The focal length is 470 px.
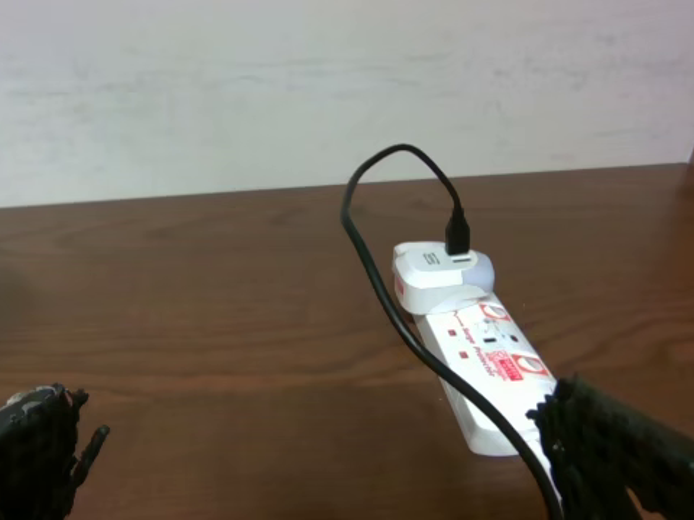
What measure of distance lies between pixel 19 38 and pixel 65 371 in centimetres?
38.9

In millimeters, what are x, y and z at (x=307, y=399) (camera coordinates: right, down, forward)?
(-27, 92, 309)

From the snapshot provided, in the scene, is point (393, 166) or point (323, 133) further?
point (393, 166)

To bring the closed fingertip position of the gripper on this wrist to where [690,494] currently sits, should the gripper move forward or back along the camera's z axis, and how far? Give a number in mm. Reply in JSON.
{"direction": "back", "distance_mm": 30}

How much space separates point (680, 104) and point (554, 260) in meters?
0.356

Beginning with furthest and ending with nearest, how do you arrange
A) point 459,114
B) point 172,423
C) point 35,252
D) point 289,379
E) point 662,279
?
point 459,114, point 35,252, point 662,279, point 289,379, point 172,423

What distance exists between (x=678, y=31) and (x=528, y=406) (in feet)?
1.815

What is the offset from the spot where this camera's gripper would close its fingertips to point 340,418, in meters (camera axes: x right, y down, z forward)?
(0.005, 0.065, 0.202)

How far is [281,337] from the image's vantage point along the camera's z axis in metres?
0.360

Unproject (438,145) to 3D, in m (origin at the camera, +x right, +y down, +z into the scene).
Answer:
(0.118, -0.150, 0.624)

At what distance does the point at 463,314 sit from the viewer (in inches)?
13.34

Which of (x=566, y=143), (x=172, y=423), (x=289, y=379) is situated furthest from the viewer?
(x=566, y=143)

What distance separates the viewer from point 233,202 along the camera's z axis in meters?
0.569

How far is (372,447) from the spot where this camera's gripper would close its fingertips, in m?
0.200

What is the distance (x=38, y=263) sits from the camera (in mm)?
452

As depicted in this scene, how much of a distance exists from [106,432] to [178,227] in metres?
0.288

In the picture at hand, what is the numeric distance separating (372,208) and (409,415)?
0.297 metres

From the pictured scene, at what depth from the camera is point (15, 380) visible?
31.8cm

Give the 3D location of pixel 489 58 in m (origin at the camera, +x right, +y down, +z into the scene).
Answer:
(0.168, -0.241, 0.575)

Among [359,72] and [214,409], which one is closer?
[214,409]

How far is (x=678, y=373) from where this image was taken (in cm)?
33.6

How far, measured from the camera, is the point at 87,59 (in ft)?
1.634

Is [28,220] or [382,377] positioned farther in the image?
[28,220]

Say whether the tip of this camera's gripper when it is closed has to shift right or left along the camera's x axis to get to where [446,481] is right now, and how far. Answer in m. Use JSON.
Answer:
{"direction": "right", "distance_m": 0.063}

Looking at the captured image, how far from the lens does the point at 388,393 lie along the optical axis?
1.027ft

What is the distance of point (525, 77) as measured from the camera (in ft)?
1.947

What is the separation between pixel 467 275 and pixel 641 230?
0.270 metres
